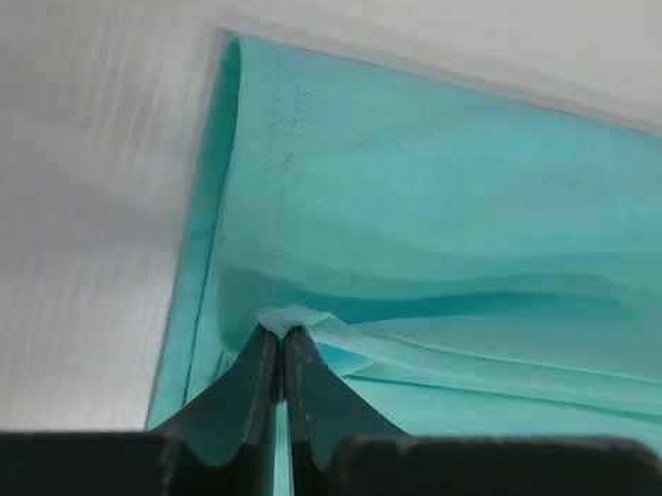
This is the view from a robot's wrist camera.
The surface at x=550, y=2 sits 19.3 cm from the camera.
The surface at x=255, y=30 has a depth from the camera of 16.5 cm.
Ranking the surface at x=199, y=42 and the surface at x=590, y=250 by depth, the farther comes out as the surface at x=590, y=250.
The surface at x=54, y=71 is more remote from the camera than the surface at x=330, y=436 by 7.4 cm.
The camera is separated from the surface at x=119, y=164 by 16.4 cm.
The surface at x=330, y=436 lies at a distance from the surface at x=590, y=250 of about 17.0 cm.
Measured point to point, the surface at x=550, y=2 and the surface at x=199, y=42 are 11.7 cm apart.
